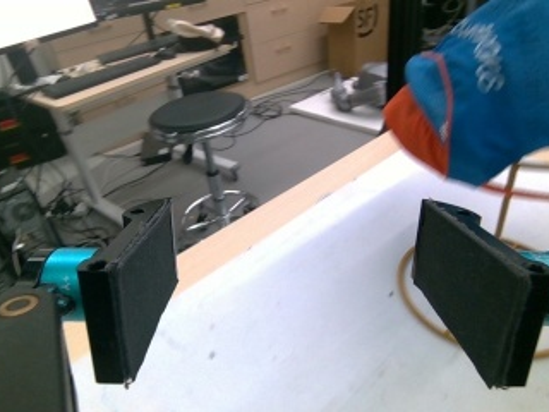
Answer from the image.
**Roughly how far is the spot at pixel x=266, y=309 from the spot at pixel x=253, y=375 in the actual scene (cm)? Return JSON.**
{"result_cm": 7.2}

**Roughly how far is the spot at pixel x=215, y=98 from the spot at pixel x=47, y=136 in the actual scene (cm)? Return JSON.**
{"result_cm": 173.3}

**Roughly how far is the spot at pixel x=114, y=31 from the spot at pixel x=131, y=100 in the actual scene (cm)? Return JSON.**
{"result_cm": 58.0}

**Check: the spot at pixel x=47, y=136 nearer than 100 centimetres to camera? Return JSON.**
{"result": false}

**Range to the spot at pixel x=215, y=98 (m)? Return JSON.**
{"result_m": 1.219}

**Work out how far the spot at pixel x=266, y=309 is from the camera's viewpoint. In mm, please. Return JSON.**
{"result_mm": 383}

